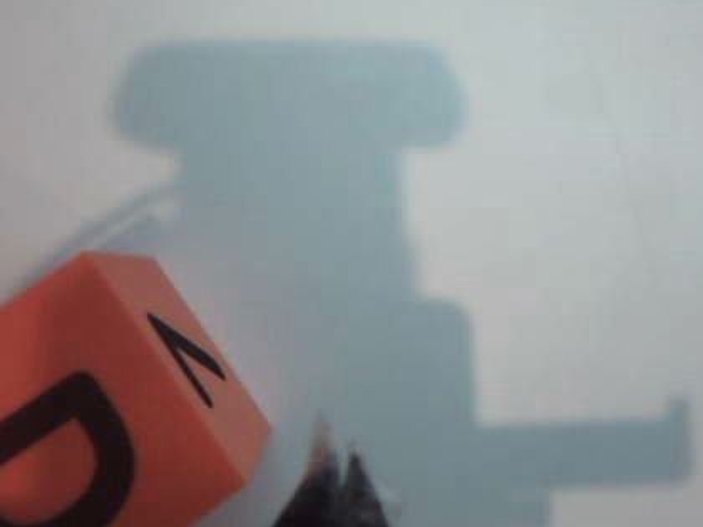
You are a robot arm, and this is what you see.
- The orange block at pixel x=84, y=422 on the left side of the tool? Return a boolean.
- true
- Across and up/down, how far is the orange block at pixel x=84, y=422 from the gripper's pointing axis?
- left by 4.9 cm, down by 2.5 cm
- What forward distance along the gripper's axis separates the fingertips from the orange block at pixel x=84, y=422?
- around 2.9 cm
